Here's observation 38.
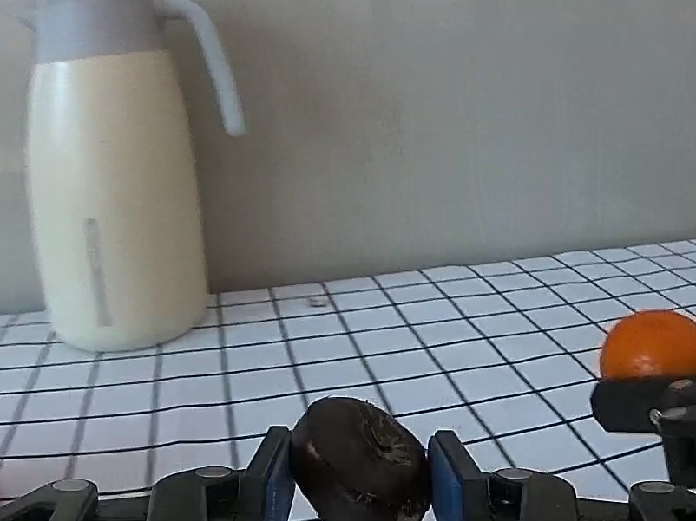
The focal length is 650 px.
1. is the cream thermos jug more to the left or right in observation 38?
left
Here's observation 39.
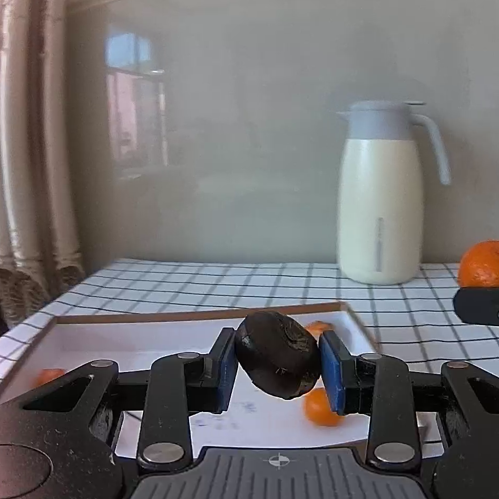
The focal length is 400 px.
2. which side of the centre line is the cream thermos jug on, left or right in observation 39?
right
